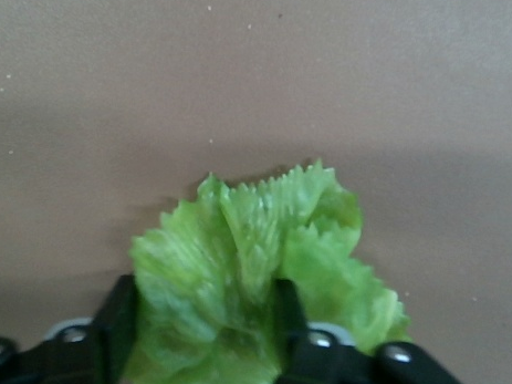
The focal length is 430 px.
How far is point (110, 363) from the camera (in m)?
0.125
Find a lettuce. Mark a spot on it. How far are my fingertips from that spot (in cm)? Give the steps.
Where the fingertips would meet: pixel (208, 300), depth ≈ 16.4 cm
Lettuce: pixel (206, 269), depth ≈ 14.9 cm
Forward = object depth - fingertip depth = 14.9 - 16.4 = -1.5 cm
Right of the fingertips ≈ 0.0 cm
Down from the fingertips ≈ -1.6 cm
Distance = √(forward² + right² + down²) = √((-1.5)² + 0.0² + (-1.6)²) = 2.2 cm
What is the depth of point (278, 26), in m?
0.150
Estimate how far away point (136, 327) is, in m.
0.152
